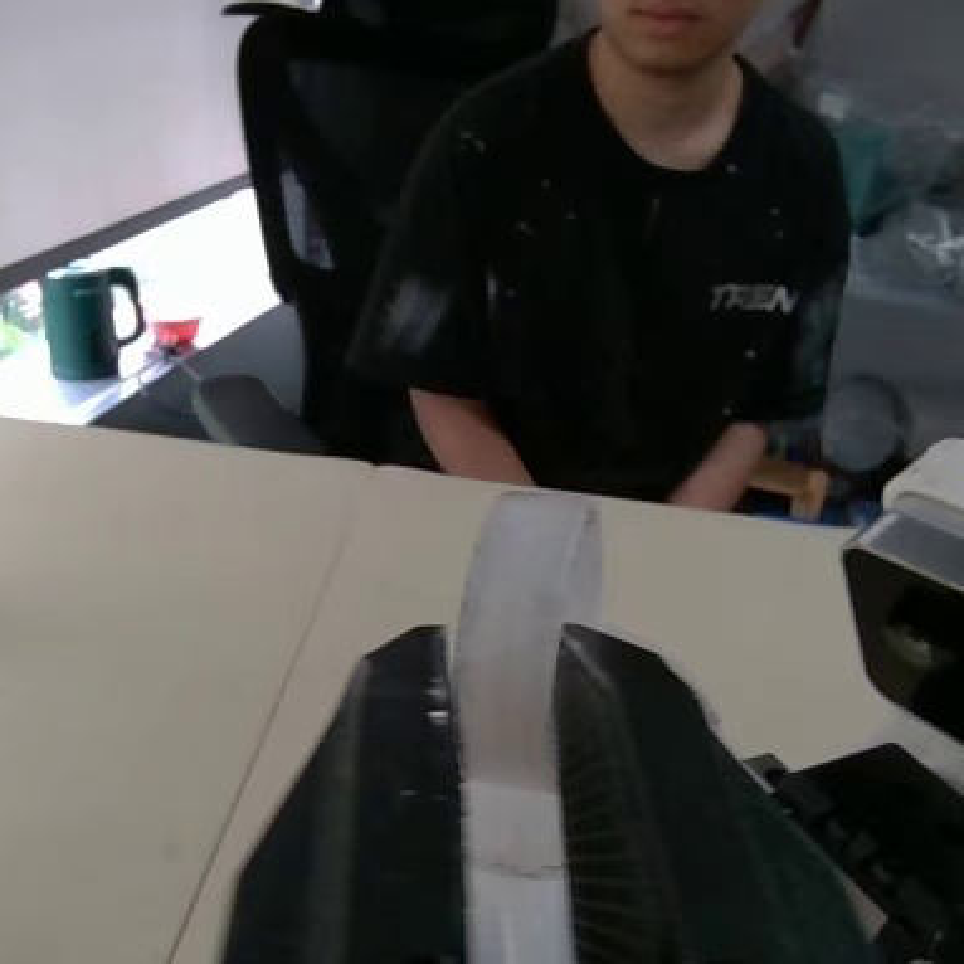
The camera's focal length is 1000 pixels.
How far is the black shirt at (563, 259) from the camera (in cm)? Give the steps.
True size ≈ 40.6 cm
Endpoints: (394, 230), (835, 308)
Size in the image = sqrt((835 - 394)^2 + (308 - 230)^2) = 448 px
Distance from the camera = focal length * true size / size in the image = 1000 * 40.6 / 448 = 90.6 cm
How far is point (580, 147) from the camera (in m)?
0.842
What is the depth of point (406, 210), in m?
0.890
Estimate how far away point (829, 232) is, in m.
0.883
